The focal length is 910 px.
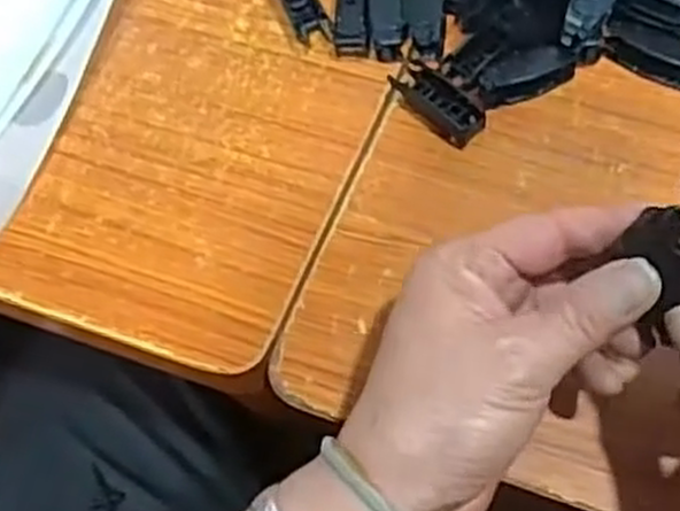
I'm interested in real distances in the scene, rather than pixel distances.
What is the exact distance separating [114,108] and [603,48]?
238 millimetres

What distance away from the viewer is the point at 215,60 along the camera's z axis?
45.8 centimetres

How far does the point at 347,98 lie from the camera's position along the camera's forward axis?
43.9cm

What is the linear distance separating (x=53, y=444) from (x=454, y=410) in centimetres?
30.6

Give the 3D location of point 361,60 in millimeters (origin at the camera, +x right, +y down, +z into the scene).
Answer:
(11, -96, 448)

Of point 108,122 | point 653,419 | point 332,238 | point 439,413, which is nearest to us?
point 439,413

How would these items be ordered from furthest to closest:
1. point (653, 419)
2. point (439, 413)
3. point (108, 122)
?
point (108, 122) > point (653, 419) > point (439, 413)

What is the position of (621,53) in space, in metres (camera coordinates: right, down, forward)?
(0.136, -0.098, 0.426)

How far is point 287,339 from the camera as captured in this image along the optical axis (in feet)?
1.276

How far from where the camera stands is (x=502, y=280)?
12.19 inches

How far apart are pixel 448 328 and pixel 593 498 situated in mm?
106

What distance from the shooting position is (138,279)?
0.413 m

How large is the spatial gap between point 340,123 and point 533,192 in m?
0.097

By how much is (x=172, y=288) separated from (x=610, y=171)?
203mm

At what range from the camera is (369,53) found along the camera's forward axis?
0.440 metres

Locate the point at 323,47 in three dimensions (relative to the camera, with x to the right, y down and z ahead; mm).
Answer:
(-7, -102, 452)

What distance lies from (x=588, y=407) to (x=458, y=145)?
5.26 inches

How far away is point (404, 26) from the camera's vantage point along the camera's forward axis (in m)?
0.440

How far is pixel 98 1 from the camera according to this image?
45.5cm

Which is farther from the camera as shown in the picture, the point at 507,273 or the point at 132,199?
the point at 132,199

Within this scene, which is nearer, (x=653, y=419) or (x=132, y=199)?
(x=653, y=419)

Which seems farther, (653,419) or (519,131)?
(519,131)

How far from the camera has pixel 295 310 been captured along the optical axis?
0.394m
